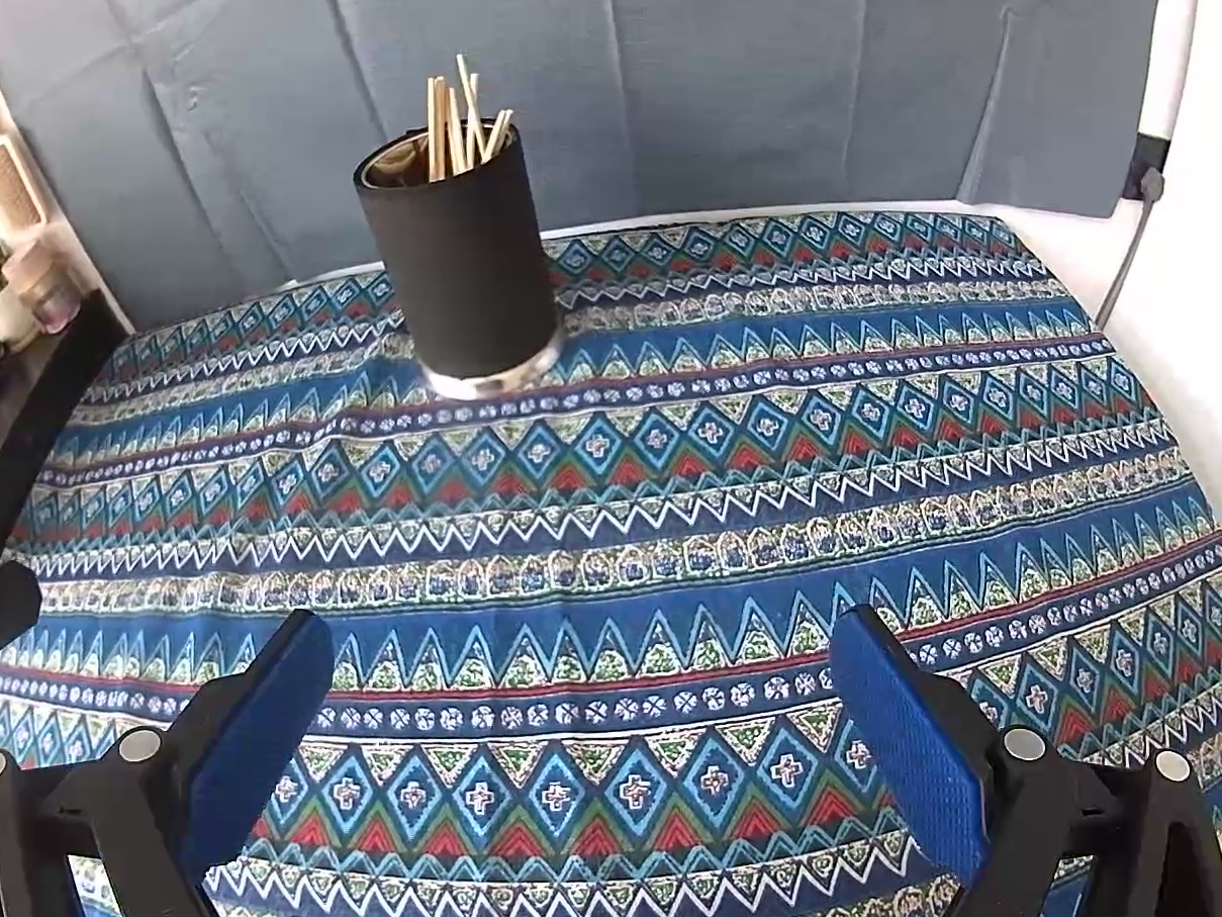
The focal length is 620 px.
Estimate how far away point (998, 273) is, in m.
0.462
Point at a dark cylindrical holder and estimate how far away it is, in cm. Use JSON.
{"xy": [460, 244], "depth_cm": 35.5}
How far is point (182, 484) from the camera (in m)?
0.425
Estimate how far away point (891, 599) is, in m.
0.300
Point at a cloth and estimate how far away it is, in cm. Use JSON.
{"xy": [583, 759], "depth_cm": 27.1}
